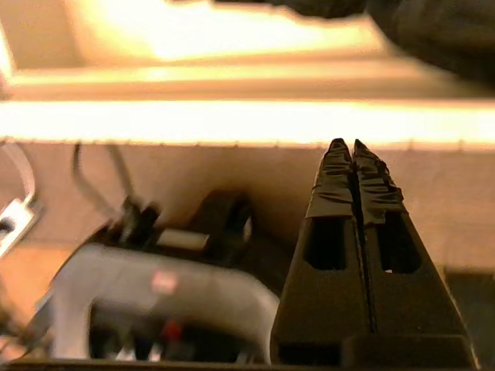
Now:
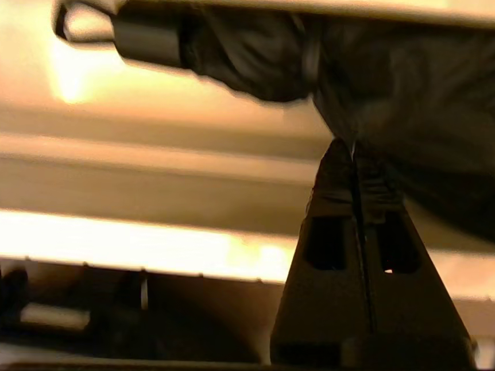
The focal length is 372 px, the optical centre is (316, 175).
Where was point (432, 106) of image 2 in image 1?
out of view
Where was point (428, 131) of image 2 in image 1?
[452, 11]
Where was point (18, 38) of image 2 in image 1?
[141, 0]
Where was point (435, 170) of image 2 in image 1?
[461, 44]
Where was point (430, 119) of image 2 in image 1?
out of view
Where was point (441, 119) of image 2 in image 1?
out of view
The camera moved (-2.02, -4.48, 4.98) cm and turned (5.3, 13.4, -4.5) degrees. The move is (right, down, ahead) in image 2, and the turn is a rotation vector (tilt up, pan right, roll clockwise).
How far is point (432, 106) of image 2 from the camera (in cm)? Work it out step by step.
In image 1: out of view, so can't triangulate
Estimated depth ≈ 16.5 cm
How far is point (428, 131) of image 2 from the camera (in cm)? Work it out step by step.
In image 1: (452, 11)
Lens distortion: small
Without the rotation = (452, 11) rotated by (-5.3, -13.4, 4.5) degrees = (367, 65)
Shift in y = 65 − 131 = -66 px
Pixels from centre = 65 − 175 = -110 px
Depth = (focal length × move down − pixels from centre × move ahead) ÷ shift = (372 × (-4.48) − (-110) × 4.98) ÷ (-66) = (-1666.56 − (-547.8)) ÷ (-66) = -1118.76 ÷ (-66) = 17.0 cm
